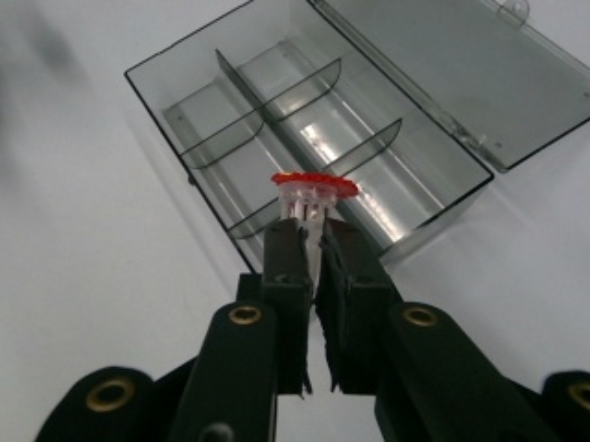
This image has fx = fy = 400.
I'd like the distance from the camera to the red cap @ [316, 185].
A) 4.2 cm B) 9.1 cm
B)

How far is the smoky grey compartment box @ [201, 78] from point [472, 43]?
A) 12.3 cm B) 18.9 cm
B)

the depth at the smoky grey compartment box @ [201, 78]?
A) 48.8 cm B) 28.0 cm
B)

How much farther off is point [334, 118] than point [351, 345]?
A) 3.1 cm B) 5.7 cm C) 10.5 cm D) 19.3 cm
D)

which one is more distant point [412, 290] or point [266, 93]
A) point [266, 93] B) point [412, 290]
A)

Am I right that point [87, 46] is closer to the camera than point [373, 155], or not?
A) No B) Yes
A)

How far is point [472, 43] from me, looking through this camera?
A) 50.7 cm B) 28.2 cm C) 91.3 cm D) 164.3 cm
B)

